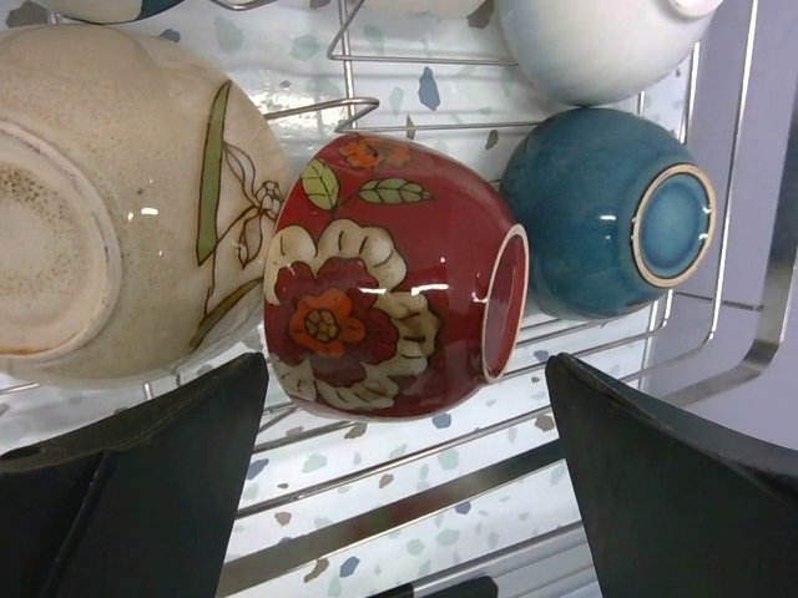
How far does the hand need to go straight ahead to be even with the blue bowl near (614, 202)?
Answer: about 10.0 centimeters
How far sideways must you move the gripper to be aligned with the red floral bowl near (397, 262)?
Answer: 0.2 centimeters left
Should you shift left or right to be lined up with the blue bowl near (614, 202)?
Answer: right
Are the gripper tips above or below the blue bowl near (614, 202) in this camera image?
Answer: below
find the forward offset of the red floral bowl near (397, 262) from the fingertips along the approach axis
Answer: about 2.0 centimeters
